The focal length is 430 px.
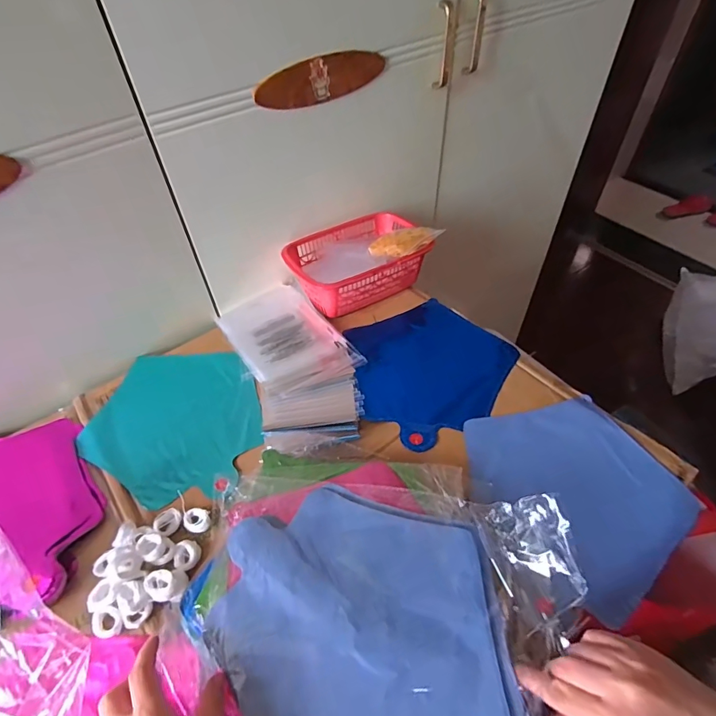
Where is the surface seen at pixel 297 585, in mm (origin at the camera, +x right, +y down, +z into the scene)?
(-53, 198, 364)

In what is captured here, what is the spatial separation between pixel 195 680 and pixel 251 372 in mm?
349

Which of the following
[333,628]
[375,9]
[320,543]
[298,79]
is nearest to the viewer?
[333,628]

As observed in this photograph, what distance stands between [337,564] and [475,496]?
17.4 centimetres

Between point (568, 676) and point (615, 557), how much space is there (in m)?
0.181

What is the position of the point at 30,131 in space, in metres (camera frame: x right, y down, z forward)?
(-0.623, -0.427, 0.833)

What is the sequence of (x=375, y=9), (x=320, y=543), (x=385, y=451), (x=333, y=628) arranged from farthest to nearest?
(x=375, y=9) > (x=385, y=451) > (x=320, y=543) > (x=333, y=628)

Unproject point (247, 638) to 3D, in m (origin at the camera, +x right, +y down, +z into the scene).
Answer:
(-0.090, 0.230, 0.341)

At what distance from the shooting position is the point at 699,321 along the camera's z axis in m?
1.519

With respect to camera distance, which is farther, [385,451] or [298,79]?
[298,79]

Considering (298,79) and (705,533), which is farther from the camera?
(705,533)

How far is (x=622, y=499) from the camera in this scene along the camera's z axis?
467mm

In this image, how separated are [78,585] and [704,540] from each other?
0.820m

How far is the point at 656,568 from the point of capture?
422 millimetres

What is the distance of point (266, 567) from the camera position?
1.234ft

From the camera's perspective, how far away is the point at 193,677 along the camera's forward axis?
36.6cm

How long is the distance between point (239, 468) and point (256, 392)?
4.40 inches

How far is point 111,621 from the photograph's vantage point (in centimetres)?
39.0

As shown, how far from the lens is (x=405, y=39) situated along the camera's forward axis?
625 millimetres

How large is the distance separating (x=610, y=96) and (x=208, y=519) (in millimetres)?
2260

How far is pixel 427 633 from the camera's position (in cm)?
33.7

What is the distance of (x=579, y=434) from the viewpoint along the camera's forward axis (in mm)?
508

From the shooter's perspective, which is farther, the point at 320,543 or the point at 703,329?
the point at 703,329
